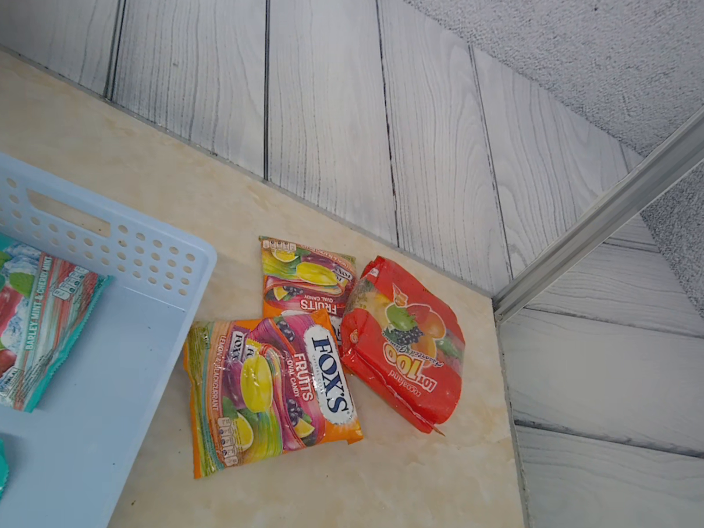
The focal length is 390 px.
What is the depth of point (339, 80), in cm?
47.2
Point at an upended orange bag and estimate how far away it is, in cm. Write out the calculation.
Location: (401, 332)
Endpoints: (350, 297), (460, 391)
Size in pixels = √((460 − 350)² + (391 − 297)²) = 145 px
Real size ≈ 14.8 cm
Distance = focal length × real size ÷ size in pixels = 390 × 14.8 ÷ 145 = 39.8 cm
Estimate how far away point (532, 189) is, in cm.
53.2
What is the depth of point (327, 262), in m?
0.475
